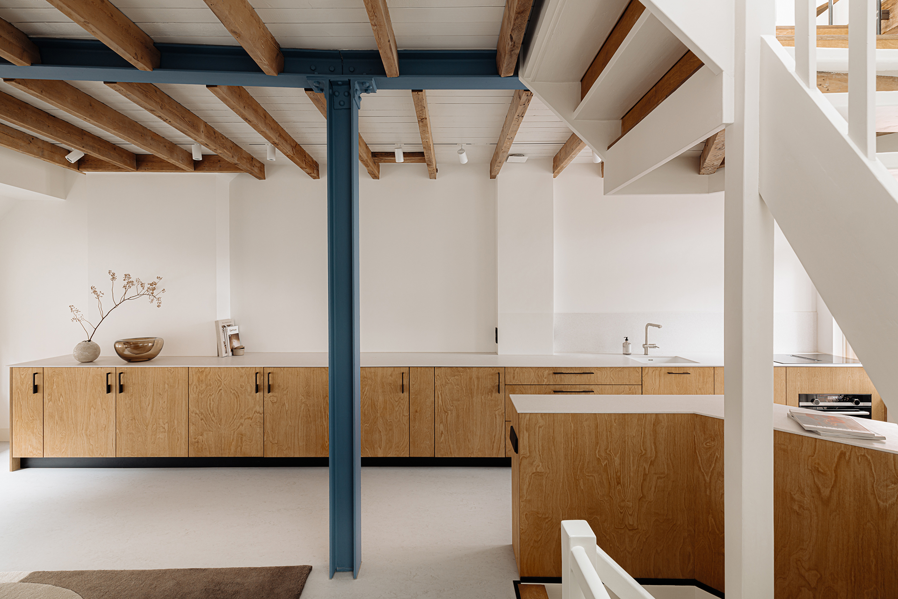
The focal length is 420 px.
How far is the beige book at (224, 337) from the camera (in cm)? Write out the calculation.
Opposite edges: (223, 319), (226, 356)
Real span ≈ 36.3 cm
Span in the image = √((226 - 223)² + (356 - 319)²) = 37 px
Distance = focal length · real span / span in the image = 420 · 36.3 / 37 = 412.1 cm
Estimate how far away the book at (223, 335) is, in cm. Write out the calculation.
Opposite edges: (223, 319), (226, 356)
Real span ≈ 36.4 cm
Span in the image = √((226 - 223)² + (356 - 319)²) = 37 px
Distance = focal length · real span / span in the image = 420 · 36.4 / 37 = 413.2 cm
